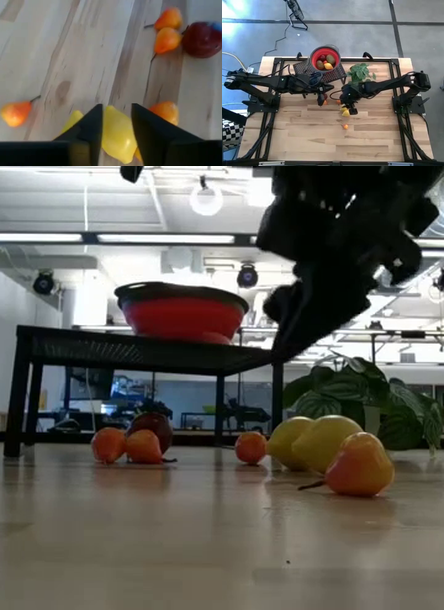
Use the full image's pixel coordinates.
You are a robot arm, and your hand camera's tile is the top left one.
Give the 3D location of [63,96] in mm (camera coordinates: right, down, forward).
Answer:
(-65, 18, 202)

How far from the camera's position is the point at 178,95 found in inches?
7.94

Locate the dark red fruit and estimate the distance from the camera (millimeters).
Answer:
(202,39), 184 millimeters

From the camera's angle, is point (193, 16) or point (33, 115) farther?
point (193, 16)

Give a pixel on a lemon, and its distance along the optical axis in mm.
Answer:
(115, 133), 154 mm

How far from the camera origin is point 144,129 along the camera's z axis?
78 millimetres

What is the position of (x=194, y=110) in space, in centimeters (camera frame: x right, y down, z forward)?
(10.8, 3.6, 19.6)

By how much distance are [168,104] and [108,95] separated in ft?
0.245

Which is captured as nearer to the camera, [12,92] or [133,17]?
[12,92]

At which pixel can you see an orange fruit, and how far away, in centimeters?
[164,111], 17.5 centimeters

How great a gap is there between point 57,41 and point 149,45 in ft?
0.453

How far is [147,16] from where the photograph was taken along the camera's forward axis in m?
0.236

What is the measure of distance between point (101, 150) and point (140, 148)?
4.37 inches

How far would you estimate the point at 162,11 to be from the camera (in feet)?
0.783

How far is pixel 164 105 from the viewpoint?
17.8cm

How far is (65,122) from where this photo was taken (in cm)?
19.2

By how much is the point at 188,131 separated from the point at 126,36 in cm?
15.4

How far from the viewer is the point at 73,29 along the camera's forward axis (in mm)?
231

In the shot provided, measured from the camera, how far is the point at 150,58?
21.6 cm
